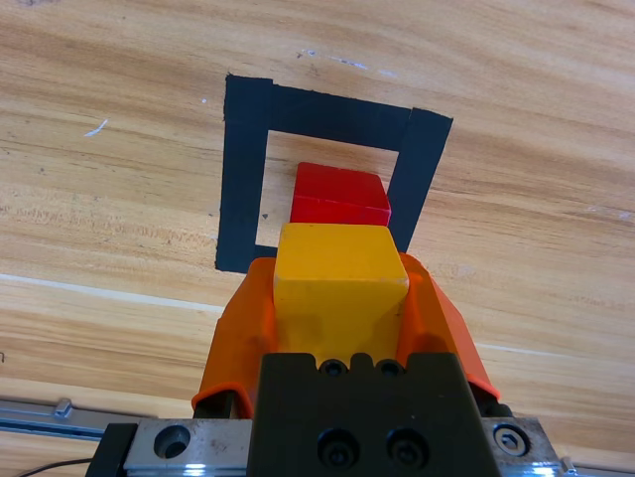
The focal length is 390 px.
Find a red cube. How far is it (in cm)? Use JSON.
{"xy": [329, 194], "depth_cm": 15.9}
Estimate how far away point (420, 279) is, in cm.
12.5
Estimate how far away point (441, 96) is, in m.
0.171
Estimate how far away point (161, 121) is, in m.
0.178
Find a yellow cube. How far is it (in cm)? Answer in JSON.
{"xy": [340, 278], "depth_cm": 11.6}
